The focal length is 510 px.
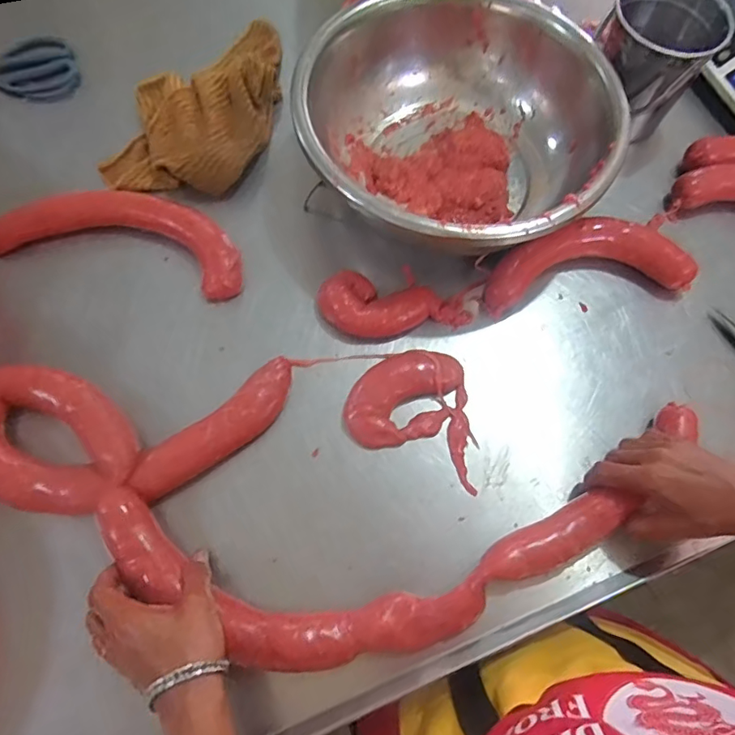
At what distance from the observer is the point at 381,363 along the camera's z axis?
53.8cm

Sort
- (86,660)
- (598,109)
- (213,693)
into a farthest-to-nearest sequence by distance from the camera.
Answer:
1. (598,109)
2. (86,660)
3. (213,693)

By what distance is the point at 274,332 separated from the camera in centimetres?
56.8

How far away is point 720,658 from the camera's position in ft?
3.926

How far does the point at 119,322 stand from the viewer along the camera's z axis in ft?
1.896

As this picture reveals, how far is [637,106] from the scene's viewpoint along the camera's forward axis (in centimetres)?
61.3

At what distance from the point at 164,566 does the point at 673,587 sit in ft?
4.249

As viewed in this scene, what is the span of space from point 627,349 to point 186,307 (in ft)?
1.633

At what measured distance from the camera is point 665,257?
0.563 m

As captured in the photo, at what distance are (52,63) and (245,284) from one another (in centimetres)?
40.3

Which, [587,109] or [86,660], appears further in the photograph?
[587,109]

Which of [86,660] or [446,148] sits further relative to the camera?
[446,148]

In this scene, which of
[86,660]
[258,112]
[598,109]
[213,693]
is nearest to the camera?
[213,693]

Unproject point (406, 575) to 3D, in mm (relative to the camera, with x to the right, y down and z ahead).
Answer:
(37, 198, 474)

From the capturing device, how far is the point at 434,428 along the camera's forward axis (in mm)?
525

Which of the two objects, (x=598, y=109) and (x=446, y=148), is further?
(x=446, y=148)

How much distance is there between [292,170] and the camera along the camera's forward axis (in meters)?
0.644

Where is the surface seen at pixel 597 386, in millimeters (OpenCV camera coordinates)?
(253, 22, 541)

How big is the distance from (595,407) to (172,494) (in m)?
0.443

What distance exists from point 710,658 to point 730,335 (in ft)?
3.599

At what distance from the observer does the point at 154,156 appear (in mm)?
615

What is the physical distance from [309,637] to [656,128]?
0.735 metres

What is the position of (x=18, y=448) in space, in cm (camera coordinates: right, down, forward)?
(-34.8, 8.2, 53.2)
